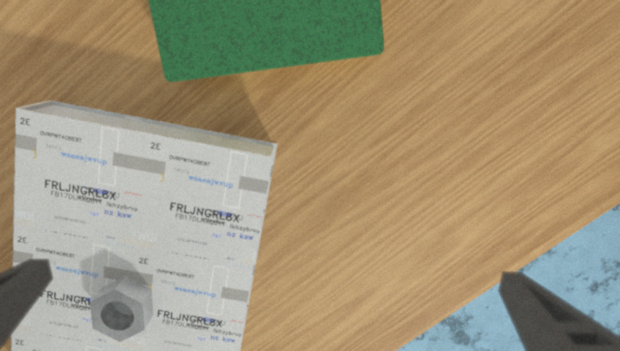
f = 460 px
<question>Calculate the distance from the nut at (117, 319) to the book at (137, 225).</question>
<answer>I'd say 0.051 m.</answer>
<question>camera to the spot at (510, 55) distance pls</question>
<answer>I'd estimate 0.235 m.</answer>
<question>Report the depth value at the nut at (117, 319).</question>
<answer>It's 0.237 m away.</answer>
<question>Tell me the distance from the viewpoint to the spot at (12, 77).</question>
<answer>The depth is 0.239 m.</answer>
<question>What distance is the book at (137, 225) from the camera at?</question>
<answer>0.229 m, roughly.</answer>
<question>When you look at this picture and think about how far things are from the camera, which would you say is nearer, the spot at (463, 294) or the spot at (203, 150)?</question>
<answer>The spot at (203, 150), I think.</answer>
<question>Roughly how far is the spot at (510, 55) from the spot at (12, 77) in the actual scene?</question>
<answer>I get 0.255 m.</answer>
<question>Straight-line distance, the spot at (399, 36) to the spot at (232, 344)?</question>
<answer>roughly 0.182 m</answer>
